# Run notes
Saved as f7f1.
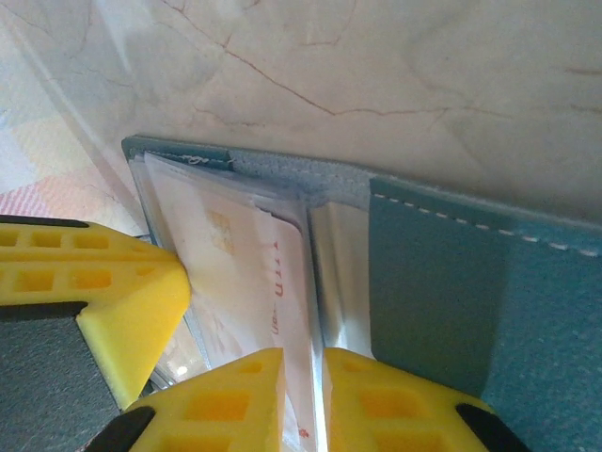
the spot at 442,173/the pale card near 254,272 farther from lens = the pale card near 254,272
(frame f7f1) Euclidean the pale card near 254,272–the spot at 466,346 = 4.9 centimetres
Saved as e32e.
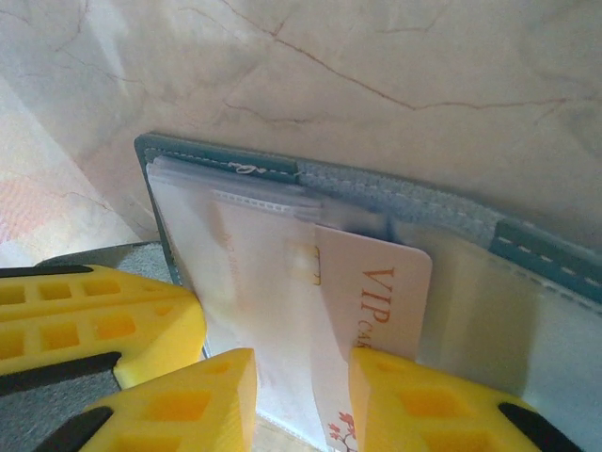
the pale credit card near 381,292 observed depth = 7.7 centimetres
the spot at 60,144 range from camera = 14.7 centimetres
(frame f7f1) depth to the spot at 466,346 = 6.4 centimetres
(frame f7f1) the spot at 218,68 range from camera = 8.4 centimetres
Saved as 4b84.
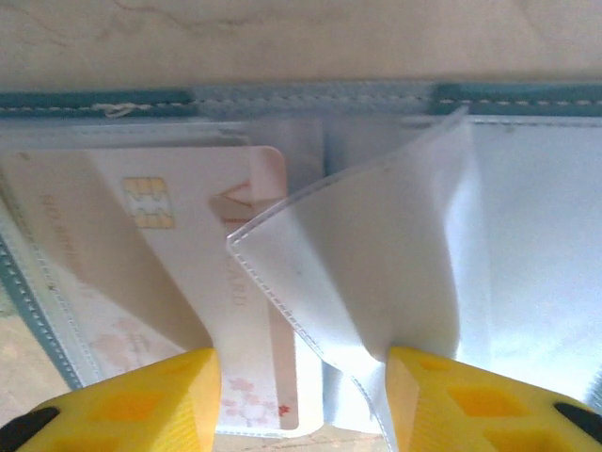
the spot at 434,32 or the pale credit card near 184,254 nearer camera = the spot at 434,32
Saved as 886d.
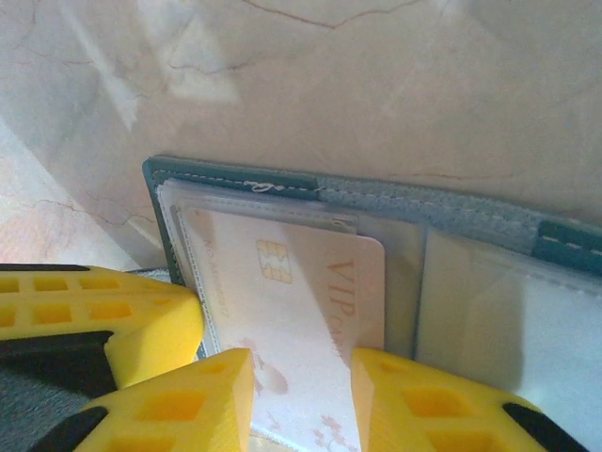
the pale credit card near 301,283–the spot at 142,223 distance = 6.9 centimetres
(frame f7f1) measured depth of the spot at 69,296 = 8.9 centimetres
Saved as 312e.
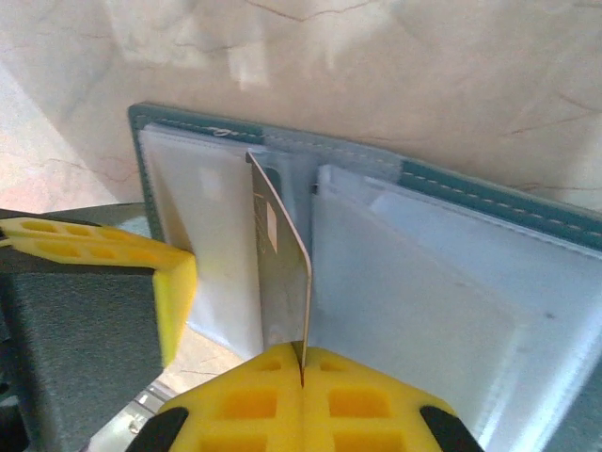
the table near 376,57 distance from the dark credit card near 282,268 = 5.5 centimetres
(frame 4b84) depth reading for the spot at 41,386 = 12.8 centimetres
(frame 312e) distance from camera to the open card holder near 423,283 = 9.4 centimetres
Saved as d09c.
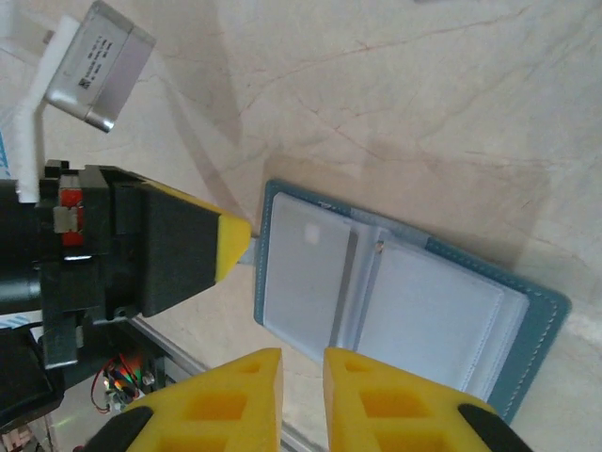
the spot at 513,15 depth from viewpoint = 13.2 centimetres
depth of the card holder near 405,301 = 16.6 centimetres
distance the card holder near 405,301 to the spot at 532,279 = 5.2 centimetres
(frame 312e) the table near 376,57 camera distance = 8.2 centimetres
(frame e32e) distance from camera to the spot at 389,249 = 7.1 centimetres
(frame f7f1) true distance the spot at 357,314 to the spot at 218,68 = 6.4 centimetres
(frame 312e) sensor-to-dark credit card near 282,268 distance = 9.7 centimetres
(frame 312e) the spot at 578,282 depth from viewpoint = 7.7 centimetres
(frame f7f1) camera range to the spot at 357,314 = 8.3 centimetres
